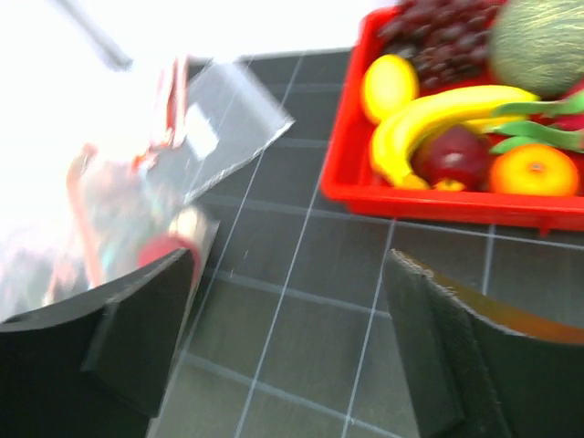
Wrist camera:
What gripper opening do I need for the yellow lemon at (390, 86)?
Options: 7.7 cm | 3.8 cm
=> 7.7 cm
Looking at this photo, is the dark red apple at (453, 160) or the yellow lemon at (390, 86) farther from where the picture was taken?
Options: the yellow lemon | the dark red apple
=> the yellow lemon
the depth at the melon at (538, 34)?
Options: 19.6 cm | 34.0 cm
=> 34.0 cm
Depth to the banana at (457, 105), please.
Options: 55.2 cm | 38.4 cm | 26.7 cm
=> 38.4 cm
